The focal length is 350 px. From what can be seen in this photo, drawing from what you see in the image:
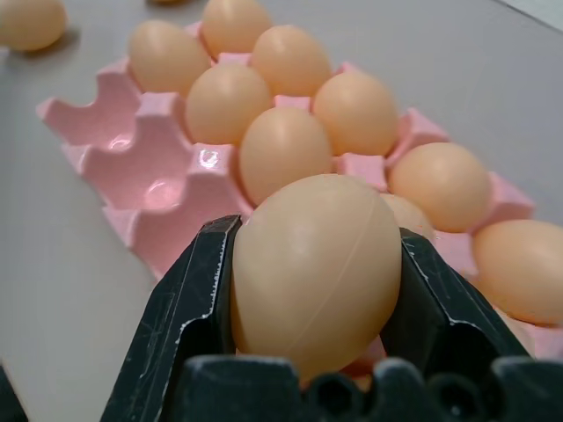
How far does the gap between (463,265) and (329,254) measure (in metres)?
0.09

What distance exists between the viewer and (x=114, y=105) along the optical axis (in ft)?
0.62

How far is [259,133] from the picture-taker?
0.14 metres

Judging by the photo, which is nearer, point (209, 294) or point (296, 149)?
point (209, 294)

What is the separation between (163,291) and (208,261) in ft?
0.04

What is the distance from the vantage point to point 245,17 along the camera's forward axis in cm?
19.5

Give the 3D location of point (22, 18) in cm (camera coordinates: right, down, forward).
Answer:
(-16.2, -12.1, 21.8)

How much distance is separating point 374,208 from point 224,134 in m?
0.10

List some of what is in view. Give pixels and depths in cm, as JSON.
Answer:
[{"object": "egg", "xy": [317, 268], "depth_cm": 6.8}]

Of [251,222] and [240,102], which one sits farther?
[240,102]

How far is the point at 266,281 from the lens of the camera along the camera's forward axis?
2.71 inches

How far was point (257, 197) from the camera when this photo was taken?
14.5 cm

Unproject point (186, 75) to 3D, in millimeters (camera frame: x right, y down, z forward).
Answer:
(-47, -70, 180)

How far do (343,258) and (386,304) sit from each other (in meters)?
0.02

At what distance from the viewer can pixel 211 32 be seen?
19.3 cm

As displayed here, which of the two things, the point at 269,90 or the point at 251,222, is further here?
the point at 269,90

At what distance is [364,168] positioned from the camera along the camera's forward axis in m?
0.15

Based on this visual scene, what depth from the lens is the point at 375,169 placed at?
0.492 feet
